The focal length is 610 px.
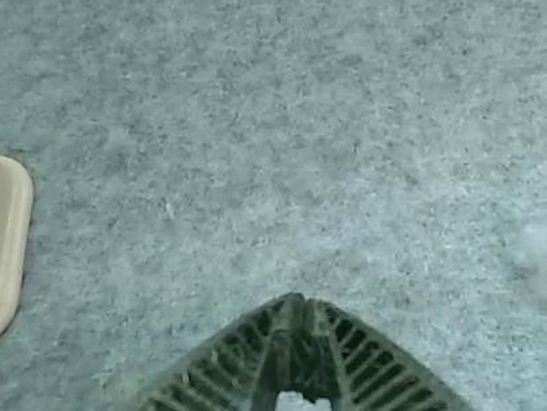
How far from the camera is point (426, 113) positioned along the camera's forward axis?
0.216 metres

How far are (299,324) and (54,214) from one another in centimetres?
13.5

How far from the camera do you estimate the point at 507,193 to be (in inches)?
7.80

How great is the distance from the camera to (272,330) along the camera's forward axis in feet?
0.379

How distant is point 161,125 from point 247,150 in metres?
0.036

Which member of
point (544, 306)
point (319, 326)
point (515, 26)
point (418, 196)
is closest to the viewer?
point (319, 326)

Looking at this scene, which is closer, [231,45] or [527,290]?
[527,290]

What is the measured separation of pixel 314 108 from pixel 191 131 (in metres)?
0.046

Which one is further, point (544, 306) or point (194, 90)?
point (194, 90)

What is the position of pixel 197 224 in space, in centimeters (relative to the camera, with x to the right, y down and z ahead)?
(-2.6, 0.6, 21.4)

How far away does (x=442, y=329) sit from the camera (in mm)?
184

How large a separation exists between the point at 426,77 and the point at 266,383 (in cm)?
15.3

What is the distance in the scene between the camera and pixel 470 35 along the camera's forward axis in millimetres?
227

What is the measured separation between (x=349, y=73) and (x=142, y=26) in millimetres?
89

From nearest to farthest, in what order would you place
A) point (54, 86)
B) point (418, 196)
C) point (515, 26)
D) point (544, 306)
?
point (544, 306) < point (418, 196) < point (515, 26) < point (54, 86)

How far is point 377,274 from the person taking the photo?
0.195m

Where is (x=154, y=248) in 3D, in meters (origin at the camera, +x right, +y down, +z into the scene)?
(-0.040, 0.015, 0.213)

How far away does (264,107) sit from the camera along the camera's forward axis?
0.753 feet

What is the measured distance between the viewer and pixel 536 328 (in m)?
0.178

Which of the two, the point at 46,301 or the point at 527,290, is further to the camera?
the point at 46,301

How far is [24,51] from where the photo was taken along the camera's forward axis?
0.855 feet

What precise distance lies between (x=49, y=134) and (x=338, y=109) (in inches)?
4.31

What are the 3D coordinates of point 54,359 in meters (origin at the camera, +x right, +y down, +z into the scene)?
(-0.069, 0.048, 0.203)
